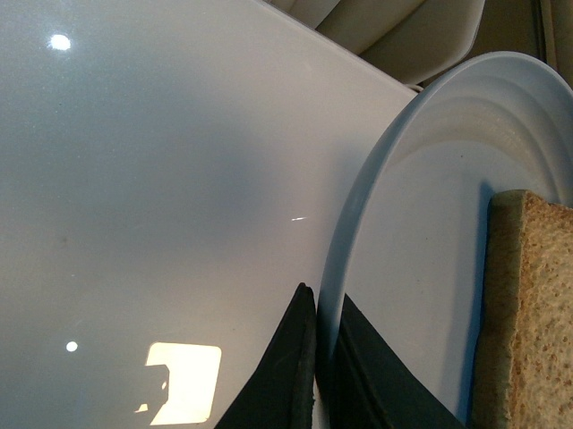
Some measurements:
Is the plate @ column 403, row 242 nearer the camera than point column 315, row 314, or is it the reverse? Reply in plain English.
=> Comparing the plate @ column 403, row 242 and point column 315, row 314, the smaller distance from the camera belongs to point column 315, row 314.
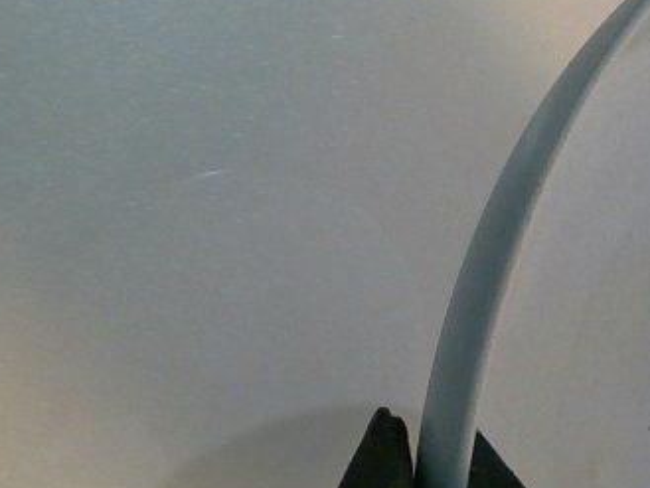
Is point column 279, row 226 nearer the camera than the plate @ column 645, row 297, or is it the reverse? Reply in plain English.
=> Comparing point column 279, row 226 and the plate @ column 645, row 297, the smaller distance from the camera belongs to the plate @ column 645, row 297.
